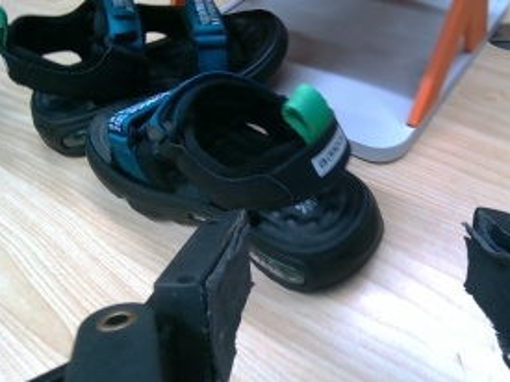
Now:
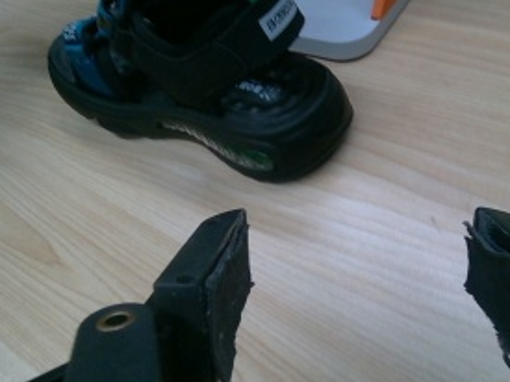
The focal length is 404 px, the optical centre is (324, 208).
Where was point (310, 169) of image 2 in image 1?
[338, 281]
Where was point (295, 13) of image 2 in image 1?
[345, 148]
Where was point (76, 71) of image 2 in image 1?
[115, 156]
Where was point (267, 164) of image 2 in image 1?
[298, 278]
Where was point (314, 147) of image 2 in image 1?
[346, 267]
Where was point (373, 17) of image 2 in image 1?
[409, 124]
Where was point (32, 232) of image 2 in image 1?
[52, 316]
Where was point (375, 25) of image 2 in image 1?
[410, 132]
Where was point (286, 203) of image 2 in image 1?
[312, 317]
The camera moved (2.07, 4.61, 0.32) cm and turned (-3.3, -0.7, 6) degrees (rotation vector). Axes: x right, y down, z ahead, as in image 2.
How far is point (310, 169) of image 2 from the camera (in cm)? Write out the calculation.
Same point in image 1: (338, 281)
Lens distortion: small
Without the rotation = (338, 281) rotated by (3.3, 0.7, -6) degrees = (349, 255)
Parallax in y = 255 - 169 = 86 px
Pixels from centre = 255 - 208 = 47 px
Depth = (focal length * move down - pixels from centre * move ahead) / parallax = (404 * 4.61 - 47 * 0.32) / 86 = (1862.44 - 15.04) / 86 = 1847.4 / 86 = 21.5 cm
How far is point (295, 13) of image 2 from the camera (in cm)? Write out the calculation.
Same point in image 1: (345, 148)
Lens distortion: small
Without the rotation = (345, 148) rotated by (3.3, 0.7, -6) degrees = (343, 122)
Parallax in y = 122 - 13 = 109 px
Pixels from centre = 122 - 208 = -86 px
Depth = (focal length * move down - pixels from centre * move ahead) / parallax = (404 * 4.61 - (-86) * 0.32) / 109 = (1862.44 - (-27.52)) / 109 = 1889.96 / 109 = 17.3 cm
